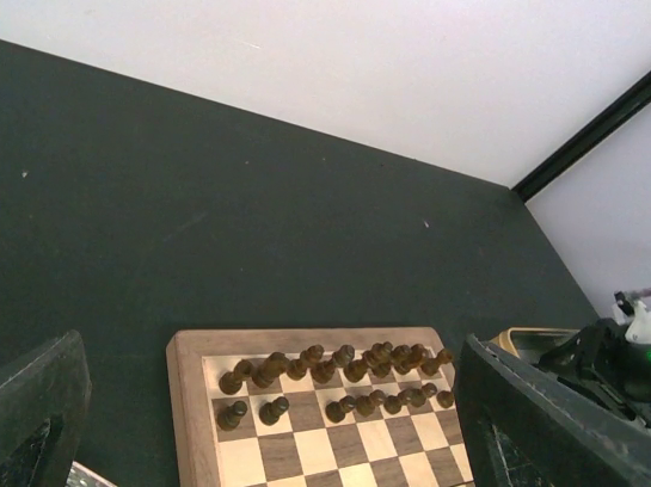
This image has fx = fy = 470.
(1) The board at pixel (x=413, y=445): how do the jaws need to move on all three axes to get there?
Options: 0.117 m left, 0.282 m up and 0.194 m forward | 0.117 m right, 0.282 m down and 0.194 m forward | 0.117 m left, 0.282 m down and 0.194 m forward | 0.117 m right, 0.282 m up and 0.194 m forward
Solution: 0.117 m right, 0.282 m down and 0.194 m forward
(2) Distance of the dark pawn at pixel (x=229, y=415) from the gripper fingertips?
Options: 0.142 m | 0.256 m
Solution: 0.256 m
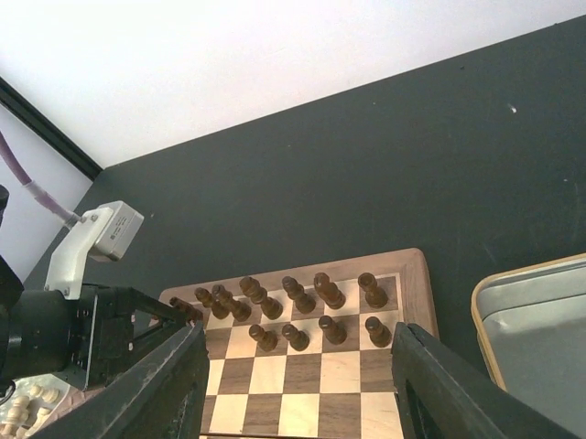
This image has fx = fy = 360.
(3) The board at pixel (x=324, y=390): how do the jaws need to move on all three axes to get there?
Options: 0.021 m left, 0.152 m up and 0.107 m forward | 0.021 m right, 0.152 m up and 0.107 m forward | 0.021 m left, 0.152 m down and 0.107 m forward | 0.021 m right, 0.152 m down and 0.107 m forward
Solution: 0.021 m right, 0.152 m down and 0.107 m forward
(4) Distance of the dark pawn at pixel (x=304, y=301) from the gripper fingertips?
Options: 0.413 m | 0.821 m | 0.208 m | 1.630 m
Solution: 0.208 m
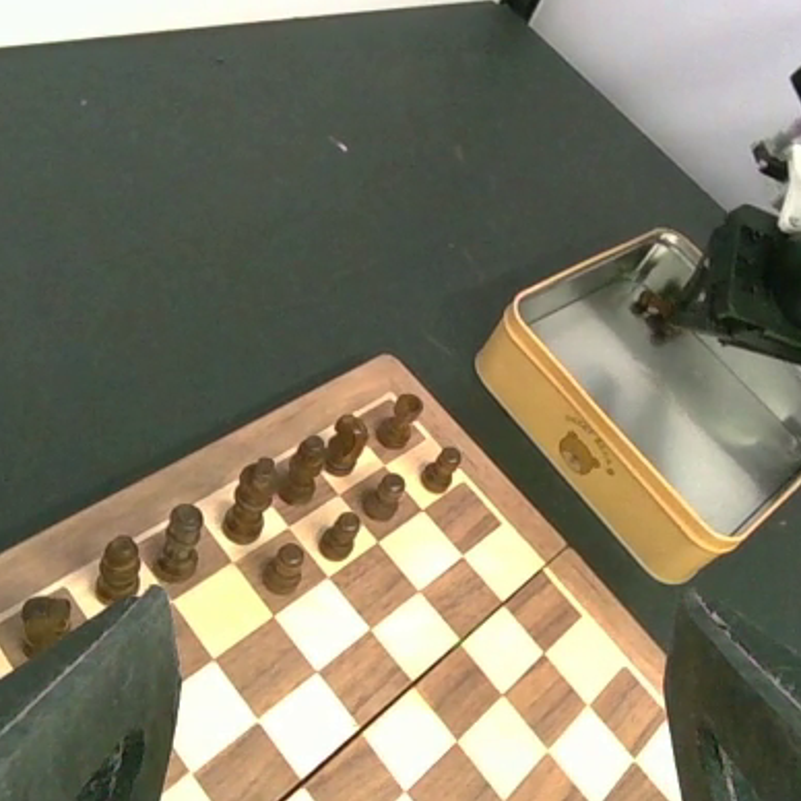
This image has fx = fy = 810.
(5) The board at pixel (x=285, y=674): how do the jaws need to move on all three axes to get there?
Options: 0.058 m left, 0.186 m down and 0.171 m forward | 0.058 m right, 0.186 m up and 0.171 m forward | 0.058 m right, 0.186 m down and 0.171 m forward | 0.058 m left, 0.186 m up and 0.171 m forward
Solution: 0.058 m left, 0.186 m down and 0.171 m forward
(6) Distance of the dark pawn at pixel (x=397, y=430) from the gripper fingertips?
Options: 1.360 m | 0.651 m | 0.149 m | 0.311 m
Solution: 0.311 m
